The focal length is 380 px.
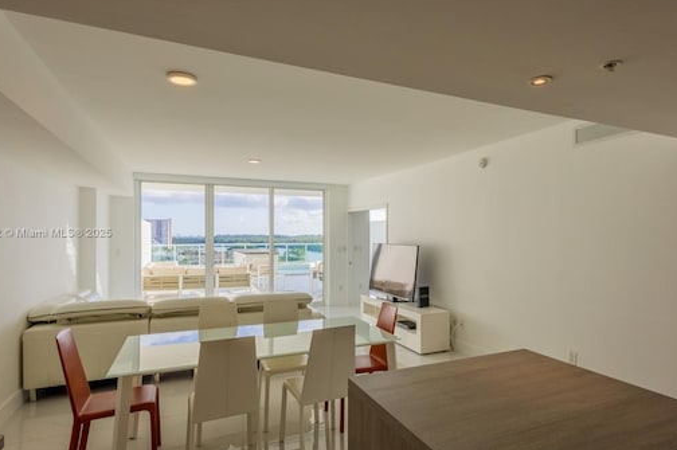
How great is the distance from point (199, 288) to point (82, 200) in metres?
2.32

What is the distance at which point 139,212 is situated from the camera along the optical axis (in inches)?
262

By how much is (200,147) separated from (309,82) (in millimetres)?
2383

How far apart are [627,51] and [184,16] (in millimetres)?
1539

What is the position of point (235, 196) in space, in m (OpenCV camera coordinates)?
(-1.89, -0.52, 7.24)

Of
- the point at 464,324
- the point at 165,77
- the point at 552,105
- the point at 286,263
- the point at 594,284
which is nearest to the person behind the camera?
the point at 552,105

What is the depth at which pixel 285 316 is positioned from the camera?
368 cm

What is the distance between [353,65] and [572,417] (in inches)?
58.1

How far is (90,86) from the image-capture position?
270 centimetres

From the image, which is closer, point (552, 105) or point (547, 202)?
point (552, 105)

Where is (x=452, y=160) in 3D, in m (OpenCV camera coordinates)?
(1.48, -0.83, 4.76)

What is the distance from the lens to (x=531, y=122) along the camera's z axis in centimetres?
330

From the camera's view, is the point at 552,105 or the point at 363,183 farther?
the point at 363,183

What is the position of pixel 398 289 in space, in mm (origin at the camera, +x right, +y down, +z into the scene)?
(868, 924, 5288)

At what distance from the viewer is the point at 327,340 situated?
236 cm

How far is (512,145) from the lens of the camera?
387 cm

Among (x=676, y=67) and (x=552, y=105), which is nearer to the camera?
(x=676, y=67)

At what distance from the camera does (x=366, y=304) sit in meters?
6.16

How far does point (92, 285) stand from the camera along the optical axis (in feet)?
17.9

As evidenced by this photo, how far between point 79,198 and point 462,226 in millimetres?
5100

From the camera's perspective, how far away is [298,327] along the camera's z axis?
126 inches

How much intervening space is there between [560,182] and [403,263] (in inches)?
96.7

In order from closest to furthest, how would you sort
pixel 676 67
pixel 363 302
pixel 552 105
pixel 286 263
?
pixel 676 67
pixel 552 105
pixel 363 302
pixel 286 263
